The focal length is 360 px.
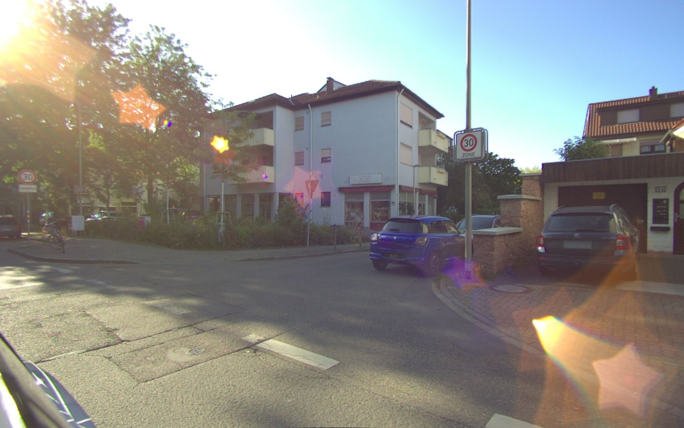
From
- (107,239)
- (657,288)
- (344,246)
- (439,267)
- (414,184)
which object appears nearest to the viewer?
(657,288)

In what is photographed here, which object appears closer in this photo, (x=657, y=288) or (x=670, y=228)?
(x=657, y=288)

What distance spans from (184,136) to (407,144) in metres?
19.8

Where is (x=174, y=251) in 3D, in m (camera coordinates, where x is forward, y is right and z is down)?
(12.62, -5.75, 1.33)

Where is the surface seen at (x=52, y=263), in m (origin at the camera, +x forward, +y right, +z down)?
(10.10, -8.07, 1.41)

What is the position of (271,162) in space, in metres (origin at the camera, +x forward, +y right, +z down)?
(29.91, -5.50, -4.14)

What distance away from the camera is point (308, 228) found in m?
13.8

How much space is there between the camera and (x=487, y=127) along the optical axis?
25.3 feet

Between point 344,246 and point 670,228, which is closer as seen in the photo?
point 670,228

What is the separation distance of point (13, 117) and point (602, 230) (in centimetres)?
2842

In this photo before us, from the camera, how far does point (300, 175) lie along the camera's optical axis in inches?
1123

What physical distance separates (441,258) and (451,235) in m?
0.79

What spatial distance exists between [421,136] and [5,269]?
963 inches

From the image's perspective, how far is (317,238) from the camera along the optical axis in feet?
53.1

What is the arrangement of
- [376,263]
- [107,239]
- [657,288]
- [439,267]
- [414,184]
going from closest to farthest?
[657,288]
[439,267]
[376,263]
[107,239]
[414,184]

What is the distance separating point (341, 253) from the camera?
12806mm

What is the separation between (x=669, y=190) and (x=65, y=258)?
18.0 m

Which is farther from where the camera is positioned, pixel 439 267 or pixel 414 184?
pixel 414 184

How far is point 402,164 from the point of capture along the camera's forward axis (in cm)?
2493

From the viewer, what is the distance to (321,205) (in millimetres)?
27343

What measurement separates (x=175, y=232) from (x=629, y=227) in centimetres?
1451

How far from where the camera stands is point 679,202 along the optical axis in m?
9.79

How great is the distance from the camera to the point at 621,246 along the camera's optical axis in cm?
652
